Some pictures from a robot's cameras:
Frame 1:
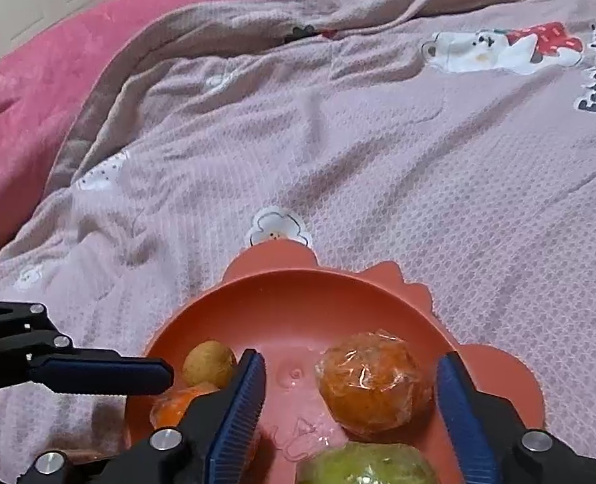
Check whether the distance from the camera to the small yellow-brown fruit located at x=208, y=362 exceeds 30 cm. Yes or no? No
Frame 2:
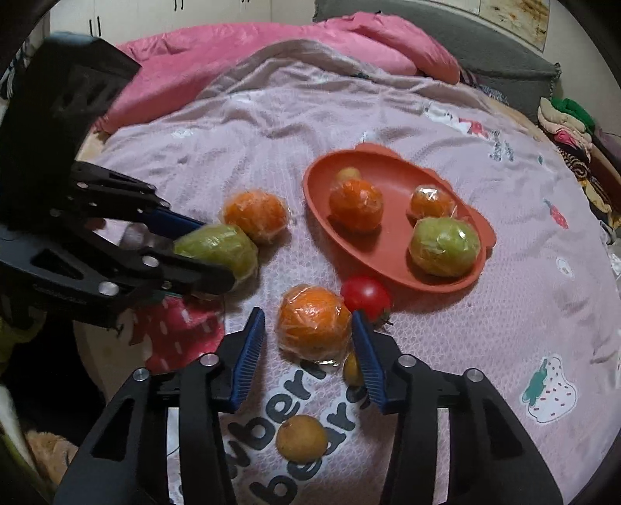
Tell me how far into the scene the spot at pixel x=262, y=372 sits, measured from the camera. About 11.8 cm from the camera.
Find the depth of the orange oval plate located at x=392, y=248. 16.9 cm.
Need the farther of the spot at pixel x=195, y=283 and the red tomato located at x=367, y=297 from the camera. the red tomato located at x=367, y=297
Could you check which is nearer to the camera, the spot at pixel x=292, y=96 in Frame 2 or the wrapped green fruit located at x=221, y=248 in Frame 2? Closer: the wrapped green fruit located at x=221, y=248 in Frame 2
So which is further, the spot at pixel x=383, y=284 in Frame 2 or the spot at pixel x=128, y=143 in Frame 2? That's the spot at pixel x=128, y=143 in Frame 2.
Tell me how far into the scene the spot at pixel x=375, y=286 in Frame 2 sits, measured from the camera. Around 13.0 cm.
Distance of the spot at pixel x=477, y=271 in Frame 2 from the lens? About 13.1 cm.
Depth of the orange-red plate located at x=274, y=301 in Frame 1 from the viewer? Roughly 19.0 cm.
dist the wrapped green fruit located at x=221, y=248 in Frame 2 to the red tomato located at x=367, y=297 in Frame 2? I get 8.5 cm.
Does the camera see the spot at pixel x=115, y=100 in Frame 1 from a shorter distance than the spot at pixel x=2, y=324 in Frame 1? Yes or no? No
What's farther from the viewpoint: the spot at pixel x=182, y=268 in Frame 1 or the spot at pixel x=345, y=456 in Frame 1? The spot at pixel x=182, y=268 in Frame 1 is deeper.
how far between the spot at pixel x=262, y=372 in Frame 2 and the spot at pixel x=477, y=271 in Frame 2 Just about 15.0 cm.
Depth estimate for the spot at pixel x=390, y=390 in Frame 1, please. About 13.1 cm from the camera.
